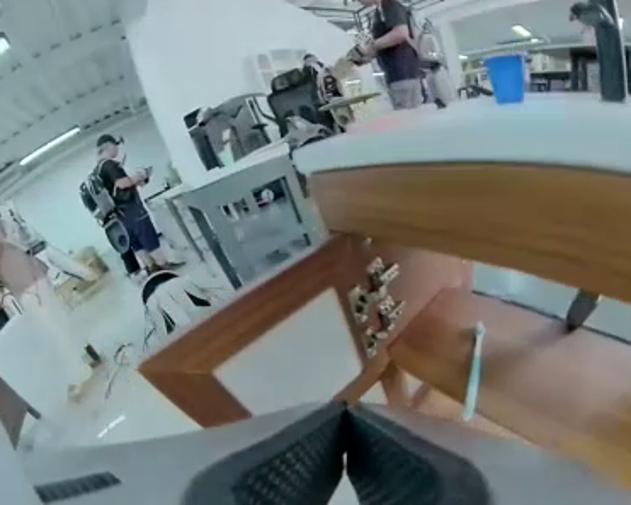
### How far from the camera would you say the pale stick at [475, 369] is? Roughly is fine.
32 cm

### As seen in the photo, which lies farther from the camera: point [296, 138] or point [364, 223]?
point [296, 138]

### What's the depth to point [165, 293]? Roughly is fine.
129 cm

